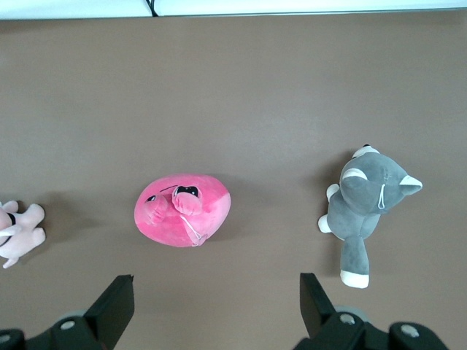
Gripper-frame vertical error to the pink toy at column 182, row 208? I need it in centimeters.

2.6 down

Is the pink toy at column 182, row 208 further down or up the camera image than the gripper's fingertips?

up

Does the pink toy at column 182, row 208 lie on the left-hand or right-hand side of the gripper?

left

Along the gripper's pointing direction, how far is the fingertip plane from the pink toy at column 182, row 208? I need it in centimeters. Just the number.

29.5

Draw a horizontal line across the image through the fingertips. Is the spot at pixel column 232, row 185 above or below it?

above

